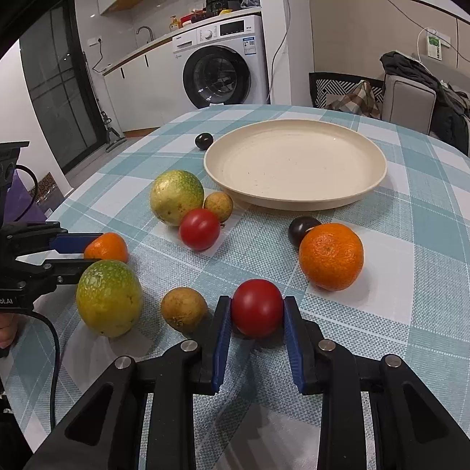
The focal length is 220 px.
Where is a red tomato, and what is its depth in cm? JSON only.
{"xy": [257, 315], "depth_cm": 10.4}
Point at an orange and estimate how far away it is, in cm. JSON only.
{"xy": [110, 246], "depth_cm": 15.1}
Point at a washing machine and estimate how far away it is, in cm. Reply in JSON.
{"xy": [222, 78], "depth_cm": 110.3}
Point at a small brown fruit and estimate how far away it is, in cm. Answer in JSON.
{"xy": [183, 309], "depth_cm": 11.4}
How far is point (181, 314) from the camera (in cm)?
11.4
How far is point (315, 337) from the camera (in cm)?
8.4
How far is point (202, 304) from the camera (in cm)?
12.2
